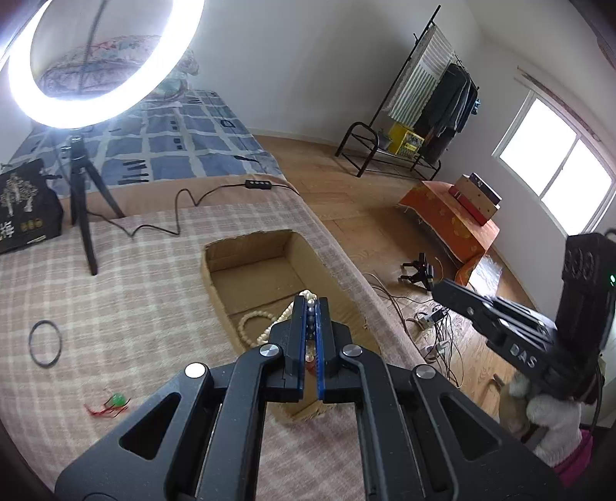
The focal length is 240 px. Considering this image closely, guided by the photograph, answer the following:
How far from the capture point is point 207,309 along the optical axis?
12.03 inches

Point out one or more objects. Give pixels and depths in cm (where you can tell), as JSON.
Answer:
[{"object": "pink-and-cream plaid blanket", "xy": [135, 293], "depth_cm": 26.7}, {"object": "thin black ring bangle", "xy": [45, 343]}, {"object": "open brown cardboard box", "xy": [246, 258], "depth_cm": 37.7}]

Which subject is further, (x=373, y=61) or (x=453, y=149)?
(x=453, y=149)

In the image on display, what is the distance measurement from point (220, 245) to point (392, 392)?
309 millimetres

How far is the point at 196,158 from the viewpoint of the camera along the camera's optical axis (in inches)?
22.71

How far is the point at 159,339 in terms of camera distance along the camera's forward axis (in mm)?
243

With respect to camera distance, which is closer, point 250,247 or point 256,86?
point 250,247

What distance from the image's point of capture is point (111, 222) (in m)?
0.316

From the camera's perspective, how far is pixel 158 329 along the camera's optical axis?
0.252 m

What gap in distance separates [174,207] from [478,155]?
10.732ft

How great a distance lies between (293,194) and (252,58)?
1.221 meters

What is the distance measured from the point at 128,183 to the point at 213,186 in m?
0.212

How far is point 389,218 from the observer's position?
4.944ft

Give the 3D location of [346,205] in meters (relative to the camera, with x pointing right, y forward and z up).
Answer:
(0.223, 1.392, 0.225)

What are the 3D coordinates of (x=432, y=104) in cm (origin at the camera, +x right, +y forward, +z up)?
(110.8, 165.4, 124.6)

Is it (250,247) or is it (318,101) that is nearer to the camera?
(250,247)

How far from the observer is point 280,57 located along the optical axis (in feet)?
4.009

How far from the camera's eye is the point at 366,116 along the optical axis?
201.6 centimetres
